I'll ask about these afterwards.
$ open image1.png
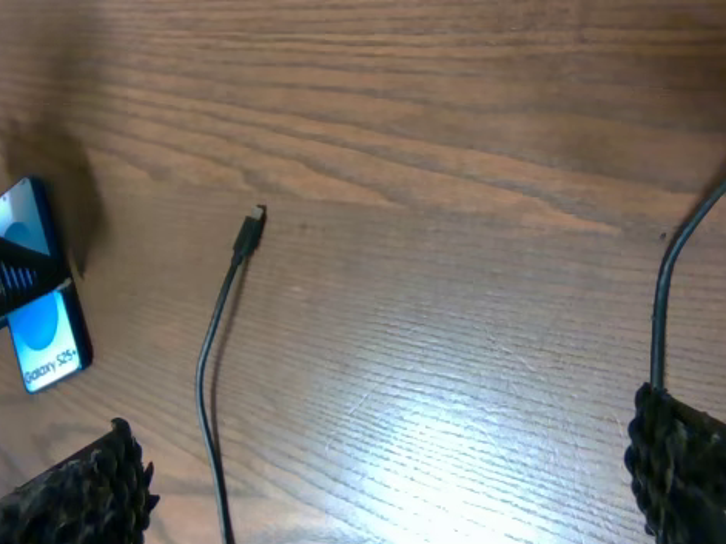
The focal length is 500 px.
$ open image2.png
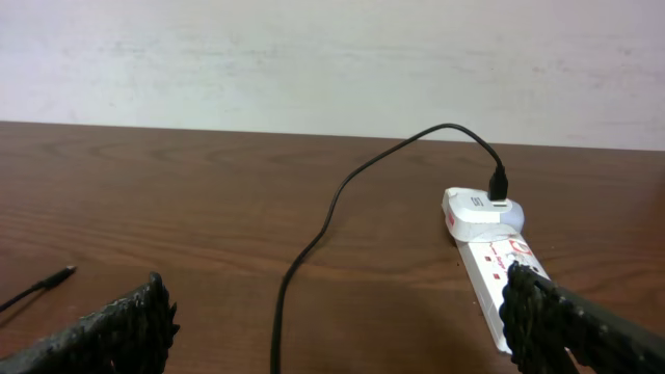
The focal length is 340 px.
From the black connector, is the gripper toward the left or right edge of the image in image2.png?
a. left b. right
a
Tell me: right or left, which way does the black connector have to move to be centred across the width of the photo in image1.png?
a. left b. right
b
